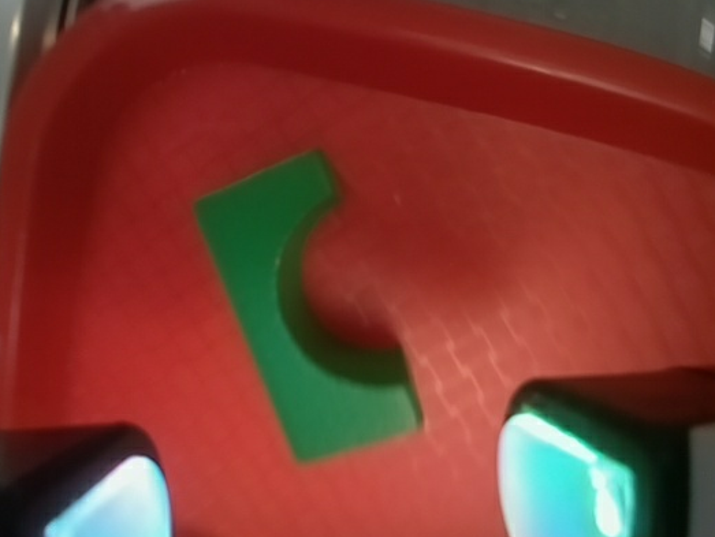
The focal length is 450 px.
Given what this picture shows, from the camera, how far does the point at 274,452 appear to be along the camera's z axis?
0.122m

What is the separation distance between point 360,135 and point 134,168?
61 millimetres

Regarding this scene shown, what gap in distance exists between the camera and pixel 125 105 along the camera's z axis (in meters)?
0.116

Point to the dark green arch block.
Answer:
[287, 317]

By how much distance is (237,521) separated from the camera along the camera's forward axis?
12.3 cm

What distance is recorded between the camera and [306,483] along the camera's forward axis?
122 millimetres

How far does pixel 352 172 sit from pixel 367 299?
0.034m

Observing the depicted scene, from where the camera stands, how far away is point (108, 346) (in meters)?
0.122

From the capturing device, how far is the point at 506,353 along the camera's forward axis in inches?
4.79

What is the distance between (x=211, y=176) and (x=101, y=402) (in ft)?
0.236

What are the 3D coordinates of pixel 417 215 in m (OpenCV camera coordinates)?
(0.016, -0.014, 0.119)

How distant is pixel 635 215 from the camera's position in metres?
0.118

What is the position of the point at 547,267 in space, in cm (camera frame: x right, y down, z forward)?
(5.0, 0.0, 12.0)

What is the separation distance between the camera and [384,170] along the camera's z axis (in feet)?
0.390

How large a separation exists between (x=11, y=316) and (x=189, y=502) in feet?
0.230
